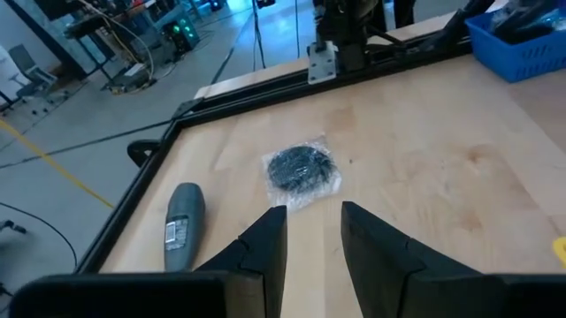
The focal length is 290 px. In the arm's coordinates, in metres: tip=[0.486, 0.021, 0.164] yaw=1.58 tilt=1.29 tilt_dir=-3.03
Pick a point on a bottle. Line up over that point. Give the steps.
Bottle: pixel (184, 226)
Going straight down, the gripper lands: below the picture
Gap right in the picture ≈ -0.179 m
Gap up in the picture ≈ 0.143 m
Picture right, in the arm's axes = (cos(yaw), sin(yaw)) = (cos(1.58), sin(1.58)) = (-0.009, 1.000)
Picture up, in the arm's axes = (-sin(yaw), cos(yaw)) = (-1.000, -0.009)
Move = gap right × picture right + gap up × picture up = -0.179 × (-0.009, 1.000) + 0.143 × (-1.000, -0.009) = (-0.141, -0.180) m
Target = tip + move = (0.486, 0.021) + (-0.141, -0.180) = (0.345, -0.159) m
Distance to move = √((-0.141)² + (-0.180)²) = 0.229 m
Lined up to begin with (within 0.02 m)? 0.229 ≥ 0.02, so no
